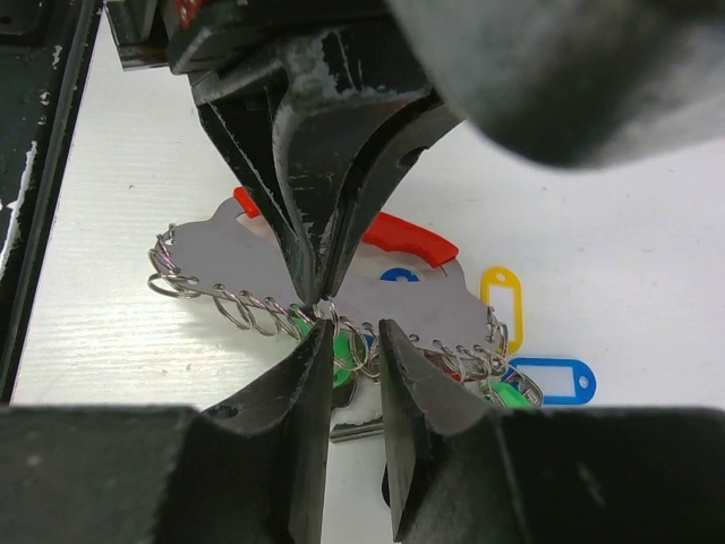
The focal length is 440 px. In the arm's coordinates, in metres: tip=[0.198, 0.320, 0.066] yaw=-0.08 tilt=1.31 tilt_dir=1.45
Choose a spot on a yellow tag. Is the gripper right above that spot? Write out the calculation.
Yellow tag: at (500, 282)
Spot straight below the gripper: (346, 341)
Error right in the picture ≈ 0.089 m
Error up in the picture ≈ 0.046 m
Picture right, in the arm's axes = (cos(yaw), sin(yaw)) = (cos(-0.08), sin(-0.08)) = (0.997, -0.080)
Picture up, in the arm's axes = (-sin(yaw), cos(yaw)) = (0.080, 0.997)
Move = error right * picture right + error up * picture up = 0.089 * (0.997, -0.080) + 0.046 * (0.080, 0.997) = (0.092, 0.039) m
Goal = tip + move = (0.198, 0.320) + (0.092, 0.039) = (0.290, 0.359) m
Length of the move = sqrt(0.092^2 + 0.039^2) = 0.100 m
Lined up (within 0.02 m)? 0.100 >= 0.02, so no
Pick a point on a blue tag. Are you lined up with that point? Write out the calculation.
Blue tag: at (585, 380)
Spot straight below the gripper: (346, 341)
Error right in the picture ≈ 0.128 m
Error up in the picture ≈ -0.004 m
Picture right, in the arm's axes = (cos(yaw), sin(yaw)) = (cos(-0.08), sin(-0.08)) = (0.997, -0.080)
Picture up, in the arm's axes = (-sin(yaw), cos(yaw)) = (0.080, 0.997)
Move = error right * picture right + error up * picture up = 0.128 * (0.997, -0.080) + (-0.004) * (0.080, 0.997) = (0.127, -0.014) m
Goal = tip + move = (0.198, 0.320) + (0.127, -0.014) = (0.325, 0.306) m
Length of the move = sqrt(0.127^2 + (-0.014)^2) = 0.128 m
Lined up (within 0.02 m)? 0.128 >= 0.02, so no
